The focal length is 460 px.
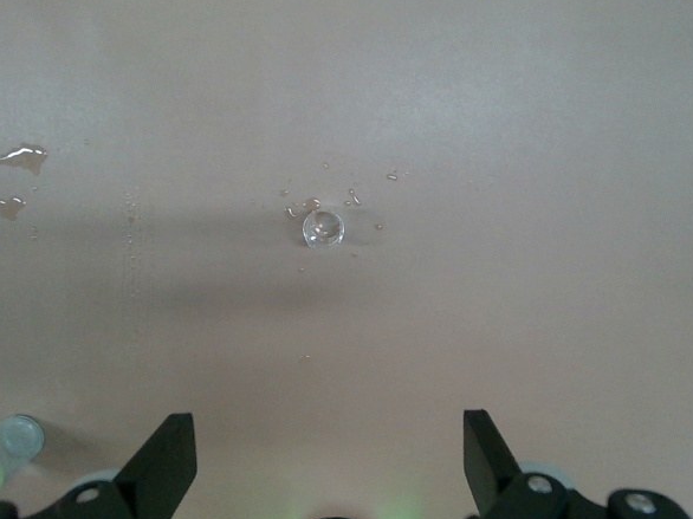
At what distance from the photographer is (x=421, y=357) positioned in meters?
0.671

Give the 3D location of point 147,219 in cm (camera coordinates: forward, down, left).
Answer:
(63.2, -5.5, 27.2)

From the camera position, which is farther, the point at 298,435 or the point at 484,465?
the point at 298,435

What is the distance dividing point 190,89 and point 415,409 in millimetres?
550

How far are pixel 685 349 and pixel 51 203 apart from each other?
0.932 metres

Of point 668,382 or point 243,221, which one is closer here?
point 243,221

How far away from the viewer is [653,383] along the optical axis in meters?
0.674

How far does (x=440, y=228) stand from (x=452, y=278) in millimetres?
74

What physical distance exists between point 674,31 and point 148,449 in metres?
0.739

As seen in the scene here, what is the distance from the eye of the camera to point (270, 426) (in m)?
0.701

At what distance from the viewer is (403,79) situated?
583mm

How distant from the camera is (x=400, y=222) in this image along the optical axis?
0.626 m

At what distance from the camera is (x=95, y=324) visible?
67.0 cm

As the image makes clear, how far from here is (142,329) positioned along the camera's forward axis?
0.670m

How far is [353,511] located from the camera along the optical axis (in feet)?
2.406

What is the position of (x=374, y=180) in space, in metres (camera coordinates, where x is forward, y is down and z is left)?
(0.613, -0.107, -0.038)

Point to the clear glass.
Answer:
(321,227)
